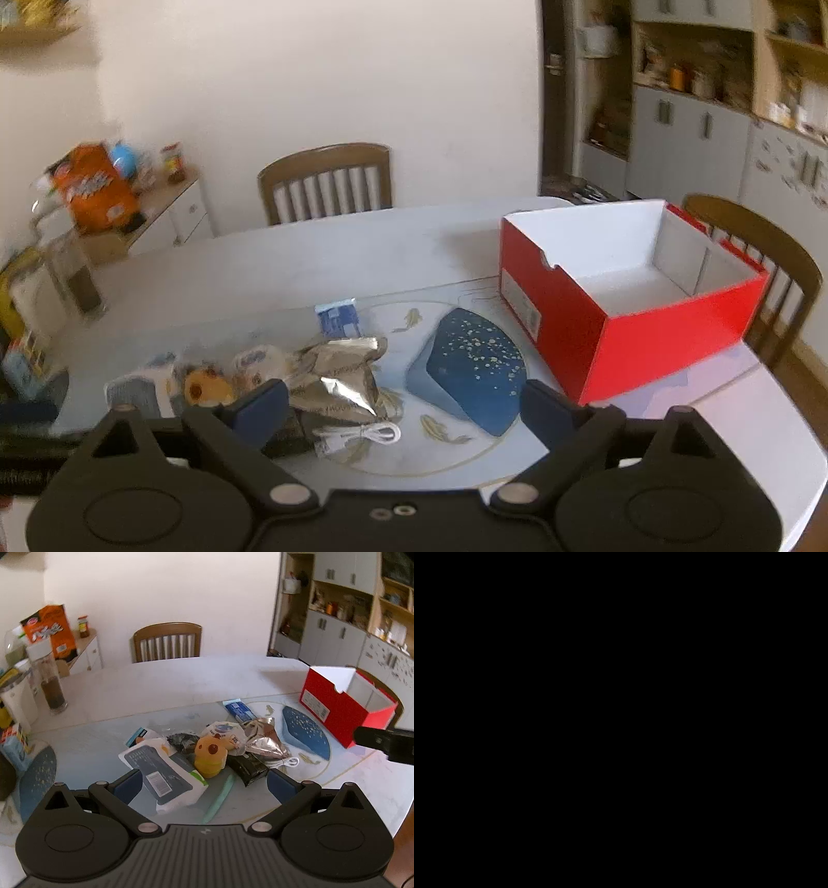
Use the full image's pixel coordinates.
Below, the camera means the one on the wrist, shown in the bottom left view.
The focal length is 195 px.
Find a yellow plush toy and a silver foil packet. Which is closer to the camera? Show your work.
Yellow plush toy: pixel (209, 757), depth ≈ 27.2 cm
Silver foil packet: pixel (267, 739), depth ≈ 33.4 cm
Comparison: 27.2 < 33.4
Answer: yellow plush toy
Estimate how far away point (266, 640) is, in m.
1.44
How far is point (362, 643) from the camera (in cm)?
148.3
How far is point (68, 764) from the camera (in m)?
0.30
